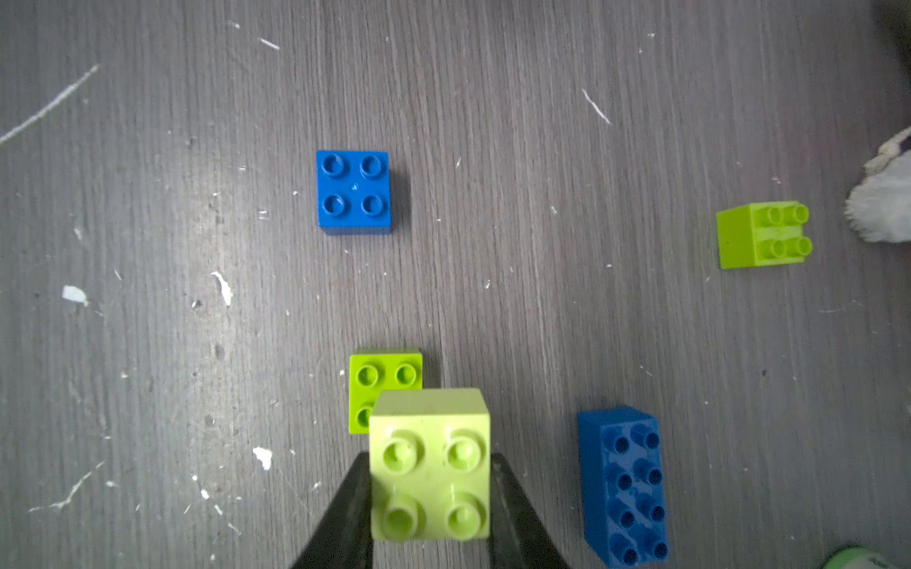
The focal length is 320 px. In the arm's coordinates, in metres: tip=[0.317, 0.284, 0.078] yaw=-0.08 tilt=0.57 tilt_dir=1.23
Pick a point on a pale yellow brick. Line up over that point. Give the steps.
Pale yellow brick: pixel (430, 463)
Going straight down, the gripper lands at: (443, 468)
Error right in the image ≈ -0.006 m
Error up in the image ≈ 0.008 m
Image right, in the arm's axes = (cos(yaw), sin(yaw)) = (cos(-0.08), sin(-0.08)) = (0.997, -0.080)
Image up, in the arm's axes = (-sin(yaw), cos(yaw)) = (0.080, 0.997)
Move = error right * image right + error up * image up = -0.006 * (0.997, -0.080) + 0.008 * (0.080, 0.997) = (-0.005, 0.008) m
Goal = tip + move = (0.317, 0.284) + (-0.005, 0.008) = (0.312, 0.292) m
Distance to move = sqrt((-0.005)^2 + 0.008^2) = 0.009 m
Lined up already (within 0.02 m)? 0.009 < 0.02, so yes
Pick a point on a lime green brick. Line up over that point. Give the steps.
Lime green brick: pixel (374, 380)
Going straight down, the gripper lands at: (443, 468)
Error right in the image ≈ -0.022 m
Error up in the image ≈ 0.017 m
Image right, in the arm's axes = (cos(yaw), sin(yaw)) = (cos(-0.08), sin(-0.08)) = (0.997, -0.080)
Image up, in the arm's axes = (-sin(yaw), cos(yaw)) = (0.080, 0.997)
Move = error right * image right + error up * image up = -0.022 * (0.997, -0.080) + 0.017 * (0.080, 0.997) = (-0.021, 0.019) m
Goal = tip + move = (0.317, 0.284) + (-0.021, 0.019) = (0.296, 0.303) m
Distance to move = sqrt((-0.021)^2 + 0.019^2) = 0.028 m
Lined up already (within 0.02 m)? 0.028 >= 0.02, so no
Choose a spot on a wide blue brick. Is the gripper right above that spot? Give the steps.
Wide blue brick: pixel (624, 484)
Going straight down, the gripper lands at: (443, 468)
Error right in the image ≈ 0.095 m
Error up in the image ≈ -0.032 m
Image right, in the arm's axes = (cos(yaw), sin(yaw)) = (cos(-0.08), sin(-0.08)) = (0.997, -0.080)
Image up, in the arm's axes = (-sin(yaw), cos(yaw)) = (0.080, 0.997)
Move = error right * image right + error up * image up = 0.095 * (0.997, -0.080) + (-0.032) * (0.080, 0.997) = (0.092, -0.040) m
Goal = tip + move = (0.317, 0.284) + (0.092, -0.040) = (0.409, 0.244) m
Distance to move = sqrt(0.092^2 + (-0.040)^2) = 0.100 m
Lined up (within 0.02 m)? 0.100 >= 0.02, so no
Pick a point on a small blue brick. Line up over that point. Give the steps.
Small blue brick: pixel (354, 191)
Going straight down, the gripper lands at: (443, 468)
Error right in the image ≈ -0.034 m
Error up in the image ≈ 0.093 m
Image right, in the arm's axes = (cos(yaw), sin(yaw)) = (cos(-0.08), sin(-0.08)) = (0.997, -0.080)
Image up, in the arm's axes = (-sin(yaw), cos(yaw)) = (0.080, 0.997)
Move = error right * image right + error up * image up = -0.034 * (0.997, -0.080) + 0.093 * (0.080, 0.997) = (-0.026, 0.095) m
Goal = tip + move = (0.317, 0.284) + (-0.026, 0.095) = (0.291, 0.379) m
Distance to move = sqrt((-0.026)^2 + 0.095^2) = 0.098 m
Lined up already (within 0.02 m)? 0.098 >= 0.02, so no
